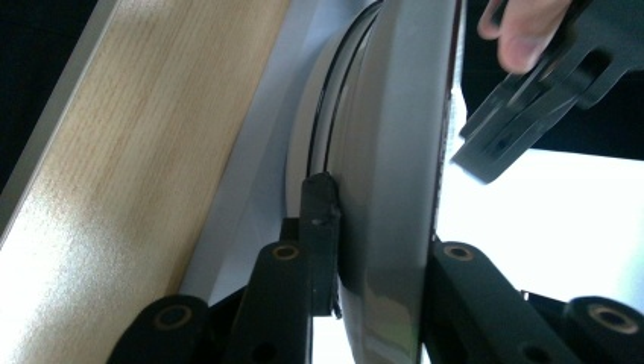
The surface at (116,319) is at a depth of 124mm.
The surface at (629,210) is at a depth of 1440mm.
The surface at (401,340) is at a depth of 74mm.
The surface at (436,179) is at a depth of 68mm.
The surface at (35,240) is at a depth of 100mm.
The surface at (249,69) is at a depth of 160mm.
